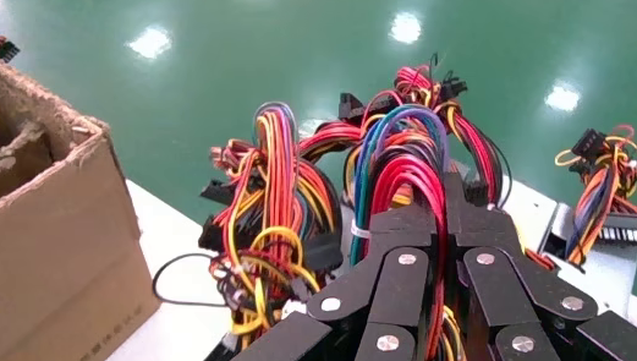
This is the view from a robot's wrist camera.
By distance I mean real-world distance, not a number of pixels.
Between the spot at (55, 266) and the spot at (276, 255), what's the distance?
Looks like 27.9 cm.
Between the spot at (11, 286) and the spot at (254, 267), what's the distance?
Looks like 27.0 cm.
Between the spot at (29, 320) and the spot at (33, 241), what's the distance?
Looks like 8.0 cm.
